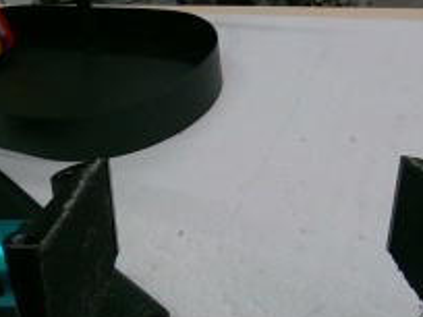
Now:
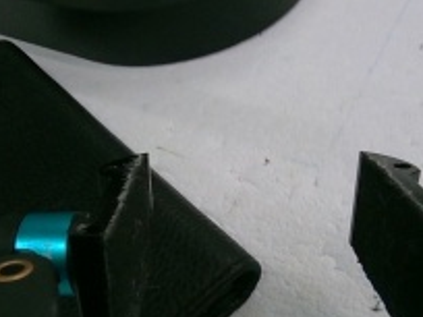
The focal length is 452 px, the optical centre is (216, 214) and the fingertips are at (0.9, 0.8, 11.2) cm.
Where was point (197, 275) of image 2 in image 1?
out of view
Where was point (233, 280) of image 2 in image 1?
out of view
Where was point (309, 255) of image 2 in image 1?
[211, 304]
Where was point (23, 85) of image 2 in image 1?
out of view
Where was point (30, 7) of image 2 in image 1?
out of view
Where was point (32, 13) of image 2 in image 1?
out of view
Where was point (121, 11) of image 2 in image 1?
[63, 119]
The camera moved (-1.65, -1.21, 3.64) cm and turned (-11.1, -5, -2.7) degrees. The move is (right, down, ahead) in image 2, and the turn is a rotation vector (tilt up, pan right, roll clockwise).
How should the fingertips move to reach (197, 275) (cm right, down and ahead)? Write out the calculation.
Match in image 1: out of view, so can't triangulate
Depth by eye: about 12.5 cm
Right of the camera = (x - centre x) * depth / focal length = (197 - 216) * 12.5 / 452 = -0.5 cm
Down from the camera = (y - centre y) * depth / focal length = (275 - 214) * 12.5 / 452 = 1.7 cm
Offset = (right, down, depth) - fingertips = (-0.5, 1.7, 12.5) - (0.9, 0.8, 11.2) = (-1.4, 0.9, 1.3) cm
Between the fingers? maybe
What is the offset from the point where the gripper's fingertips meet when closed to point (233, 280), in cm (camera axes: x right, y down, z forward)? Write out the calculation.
Match in image 1: out of view, so can't triangulate
Depth by eye: about 12.5 cm
Right of the camera = (x - centre x) * depth / focal length = (233 - 216) * 12.5 / 452 = 0.5 cm
Down from the camera = (y - centre y) * depth / focal length = (280 - 214) * 12.5 / 452 = 1.8 cm
Offset = (right, down, depth) - fingertips = (0.5, 1.8, 12.5) - (0.9, 0.8, 11.2) = (-0.4, 1.0, 1.3) cm
Between the fingers? maybe
